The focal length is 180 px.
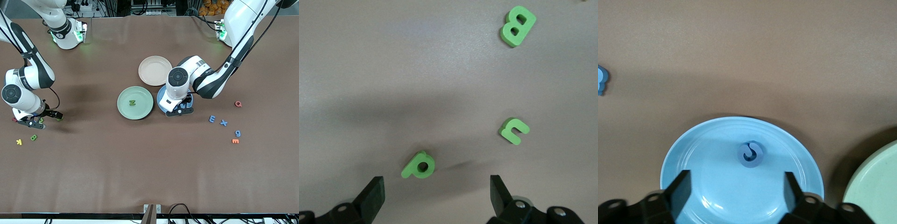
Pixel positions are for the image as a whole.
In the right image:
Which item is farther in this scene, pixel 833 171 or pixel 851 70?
pixel 833 171

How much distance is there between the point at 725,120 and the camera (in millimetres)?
198

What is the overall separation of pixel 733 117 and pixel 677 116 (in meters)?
0.081

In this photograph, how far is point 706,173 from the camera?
9.29 inches

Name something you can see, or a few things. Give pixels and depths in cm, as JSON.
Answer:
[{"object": "curled blue letter", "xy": [751, 154], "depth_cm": 21.6}, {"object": "blue plate", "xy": [714, 187], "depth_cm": 23.9}]

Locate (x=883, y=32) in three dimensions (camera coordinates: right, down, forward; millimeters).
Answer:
(137, -84, 183)

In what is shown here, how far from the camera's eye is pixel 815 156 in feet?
0.723

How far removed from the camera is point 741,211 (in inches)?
9.56

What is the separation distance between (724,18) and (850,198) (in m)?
0.248

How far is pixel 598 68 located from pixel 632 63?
3.9 centimetres

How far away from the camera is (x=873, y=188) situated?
21.4 cm

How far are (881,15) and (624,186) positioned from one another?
1.257 ft

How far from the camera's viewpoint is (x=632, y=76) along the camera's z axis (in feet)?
0.727

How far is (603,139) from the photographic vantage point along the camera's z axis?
24.7cm

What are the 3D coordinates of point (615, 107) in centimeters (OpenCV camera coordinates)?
(-17.3, -0.8, 23.4)

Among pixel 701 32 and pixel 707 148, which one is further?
pixel 707 148

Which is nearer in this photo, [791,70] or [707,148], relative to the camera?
[791,70]

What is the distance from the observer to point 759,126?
202 millimetres
